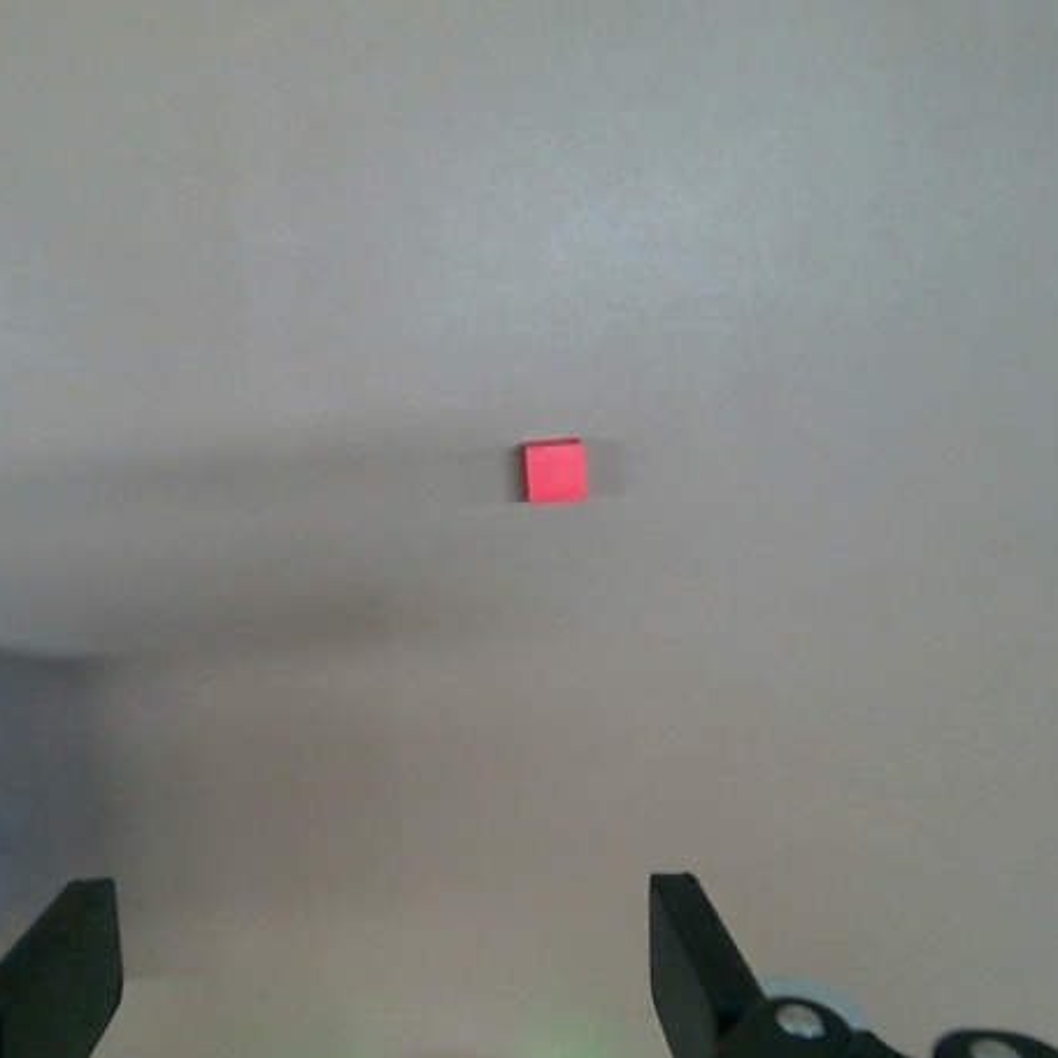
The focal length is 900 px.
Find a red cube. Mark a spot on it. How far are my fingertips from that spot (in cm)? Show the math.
Where the fingertips would meet: pixel (386, 889), depth ~ 16.4 cm
Red cube: pixel (556, 463), depth ~ 55.7 cm
Forward = object depth - fingertip depth = 55.7 - 16.4 = 39.3 cm
Right of the fingertips ~ 8.0 cm
Down from the fingertips ~ -12.0 cm
Straight-line distance = sqrt(forward**2 + right**2 + down**2) = sqrt(39.3**2 + 8.0**2 + (-12.0)**2) = 41.9 cm
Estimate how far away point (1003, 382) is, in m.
0.561
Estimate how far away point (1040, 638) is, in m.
0.601
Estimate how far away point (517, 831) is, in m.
0.653
